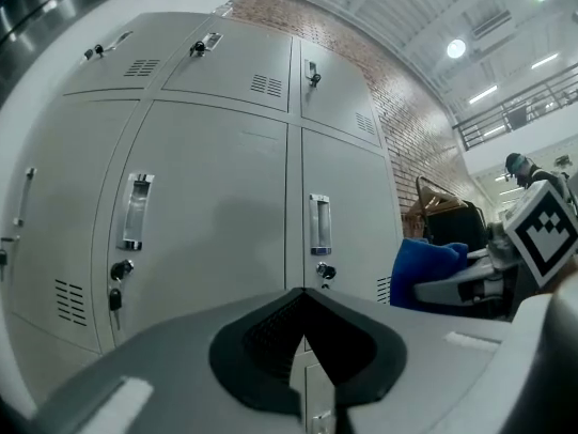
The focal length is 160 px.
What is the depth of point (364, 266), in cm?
30.8
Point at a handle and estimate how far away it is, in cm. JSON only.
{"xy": [319, 203], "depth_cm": 29.2}
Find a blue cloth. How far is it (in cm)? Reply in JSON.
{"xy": [419, 262], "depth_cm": 15.5}
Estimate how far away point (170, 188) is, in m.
0.189
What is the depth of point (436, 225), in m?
1.047
